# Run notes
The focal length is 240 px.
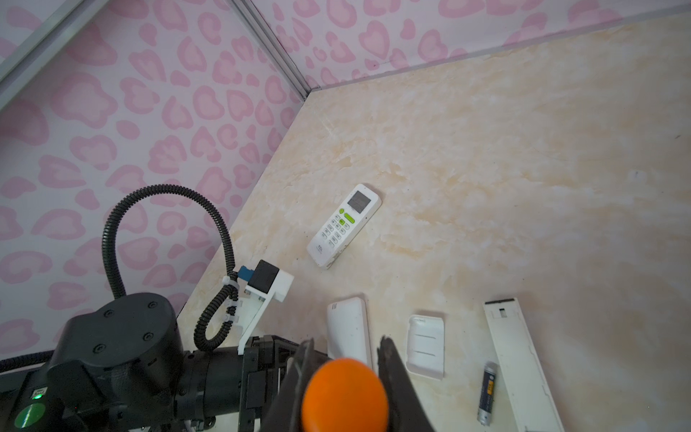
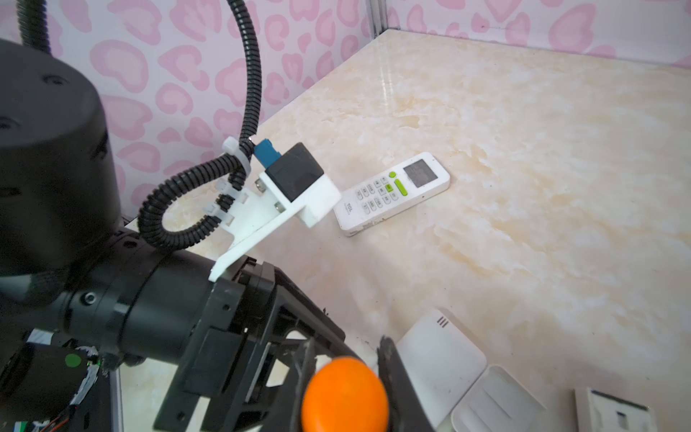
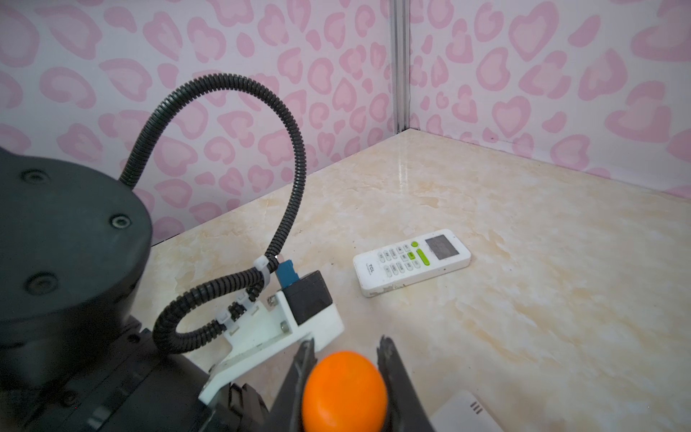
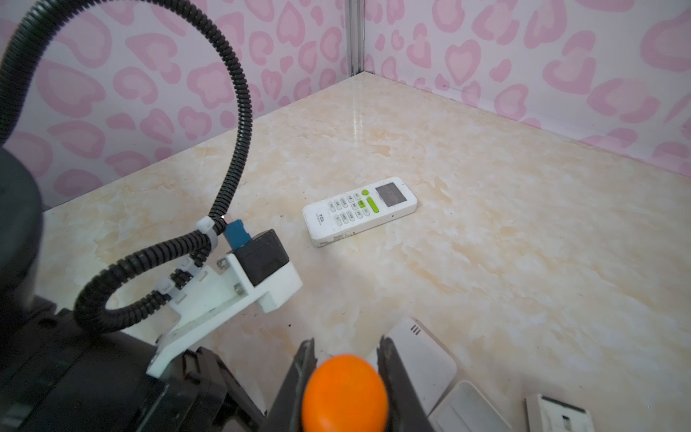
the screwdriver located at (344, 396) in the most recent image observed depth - 6 cm
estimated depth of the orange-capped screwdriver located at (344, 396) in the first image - 6 cm
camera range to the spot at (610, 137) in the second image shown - 26 cm
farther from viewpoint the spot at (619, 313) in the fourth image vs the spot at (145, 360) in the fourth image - the spot at (619, 313) in the fourth image
